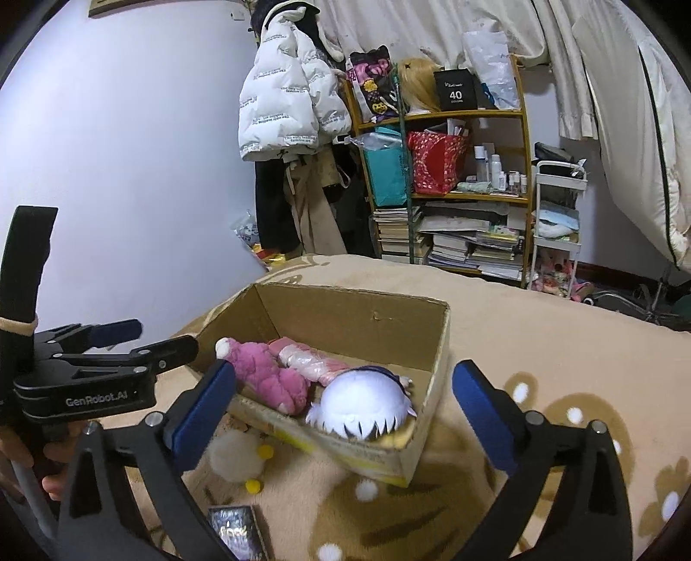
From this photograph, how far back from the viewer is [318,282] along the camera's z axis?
21.65 inches

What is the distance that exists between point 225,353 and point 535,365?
352 millimetres

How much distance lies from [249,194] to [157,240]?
0.532 meters

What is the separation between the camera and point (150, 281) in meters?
1.000

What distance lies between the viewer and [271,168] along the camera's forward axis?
1.048 metres

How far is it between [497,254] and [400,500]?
1028 mm

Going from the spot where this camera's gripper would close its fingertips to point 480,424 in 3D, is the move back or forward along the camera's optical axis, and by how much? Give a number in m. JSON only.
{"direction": "back", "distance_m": 0.052}

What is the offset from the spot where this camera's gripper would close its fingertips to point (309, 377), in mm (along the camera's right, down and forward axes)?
(-40, 66, 159)

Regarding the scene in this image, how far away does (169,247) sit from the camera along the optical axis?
3.420ft

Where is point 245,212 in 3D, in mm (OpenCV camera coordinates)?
(-513, -390, 1291)

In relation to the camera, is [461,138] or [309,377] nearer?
[309,377]

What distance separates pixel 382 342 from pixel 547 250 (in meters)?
1.079

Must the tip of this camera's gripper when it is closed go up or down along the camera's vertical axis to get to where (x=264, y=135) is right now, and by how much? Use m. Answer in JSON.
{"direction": "up", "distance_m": 0.557}

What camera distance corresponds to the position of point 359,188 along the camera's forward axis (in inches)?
48.16

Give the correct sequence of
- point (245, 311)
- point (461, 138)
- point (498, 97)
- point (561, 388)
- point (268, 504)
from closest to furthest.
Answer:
1. point (268, 504)
2. point (561, 388)
3. point (245, 311)
4. point (498, 97)
5. point (461, 138)

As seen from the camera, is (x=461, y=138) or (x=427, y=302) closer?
(x=427, y=302)

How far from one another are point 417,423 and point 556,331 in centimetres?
29.4

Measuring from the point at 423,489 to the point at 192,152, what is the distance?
4.653ft

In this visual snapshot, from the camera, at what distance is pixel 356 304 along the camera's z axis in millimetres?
278

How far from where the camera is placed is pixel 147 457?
1.84 inches

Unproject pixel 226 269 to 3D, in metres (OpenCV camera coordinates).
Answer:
(-0.610, -0.089, 1.284)

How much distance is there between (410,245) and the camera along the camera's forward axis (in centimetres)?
100.1

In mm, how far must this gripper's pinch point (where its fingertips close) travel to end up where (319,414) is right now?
83

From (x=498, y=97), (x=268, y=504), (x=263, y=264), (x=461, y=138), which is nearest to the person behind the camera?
(x=268, y=504)

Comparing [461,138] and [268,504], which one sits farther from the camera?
[461,138]

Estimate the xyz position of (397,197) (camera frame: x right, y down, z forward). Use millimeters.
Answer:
(217, -364, 1031)

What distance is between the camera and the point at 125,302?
91.5 cm
